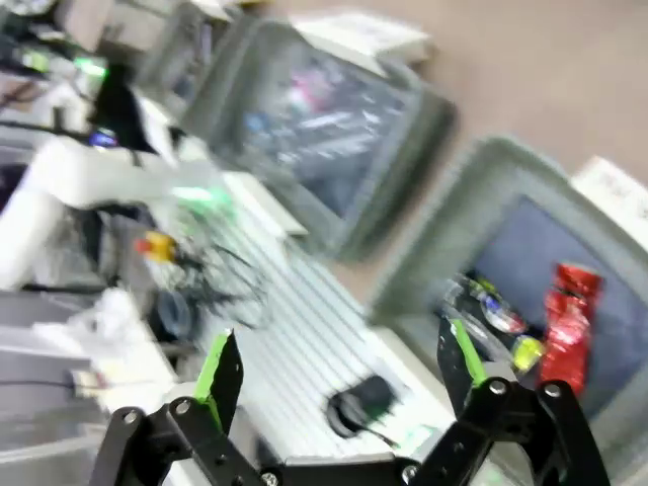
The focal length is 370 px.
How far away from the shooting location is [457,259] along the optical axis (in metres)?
0.373

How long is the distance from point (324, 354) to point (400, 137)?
12.22 inches

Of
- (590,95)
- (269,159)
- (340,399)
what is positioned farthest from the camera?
(269,159)

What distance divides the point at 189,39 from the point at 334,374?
713 millimetres

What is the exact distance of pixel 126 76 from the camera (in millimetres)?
1429

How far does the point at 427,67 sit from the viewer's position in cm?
40.5

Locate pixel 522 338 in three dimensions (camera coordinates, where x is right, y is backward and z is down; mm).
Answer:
(194, -325, 89)

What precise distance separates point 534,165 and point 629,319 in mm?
184

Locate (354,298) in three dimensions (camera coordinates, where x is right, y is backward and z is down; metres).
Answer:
(0.033, -0.463, 0.061)

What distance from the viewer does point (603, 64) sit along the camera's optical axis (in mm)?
283

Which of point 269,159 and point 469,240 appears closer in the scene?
point 469,240

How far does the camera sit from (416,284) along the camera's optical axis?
0.387 meters

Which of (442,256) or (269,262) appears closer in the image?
(442,256)

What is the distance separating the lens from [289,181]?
19.81 inches

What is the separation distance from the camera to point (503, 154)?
11.75 inches

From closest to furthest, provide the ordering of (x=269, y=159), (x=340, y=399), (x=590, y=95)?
1. (x=590, y=95)
2. (x=340, y=399)
3. (x=269, y=159)

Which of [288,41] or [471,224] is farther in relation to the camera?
[288,41]

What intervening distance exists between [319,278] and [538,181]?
31.1 centimetres

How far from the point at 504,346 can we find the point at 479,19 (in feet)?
1.256

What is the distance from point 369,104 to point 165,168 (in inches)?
20.02

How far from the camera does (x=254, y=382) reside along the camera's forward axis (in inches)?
23.37

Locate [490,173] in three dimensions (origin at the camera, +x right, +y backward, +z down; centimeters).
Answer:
(15.7, -32.8, -7.4)

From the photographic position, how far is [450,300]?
1.254 ft
